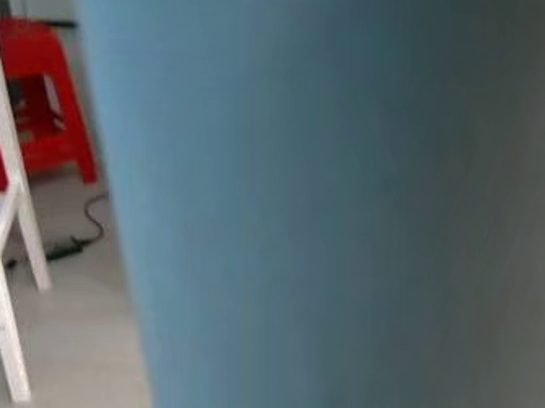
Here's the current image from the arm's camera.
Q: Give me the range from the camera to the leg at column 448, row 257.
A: 0.042 metres
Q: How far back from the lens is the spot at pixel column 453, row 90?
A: 0.039 metres
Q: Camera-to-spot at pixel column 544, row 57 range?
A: 0.038 metres
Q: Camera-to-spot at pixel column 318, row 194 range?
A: 0.043 metres
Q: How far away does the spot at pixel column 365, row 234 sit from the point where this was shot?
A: 0.043 metres
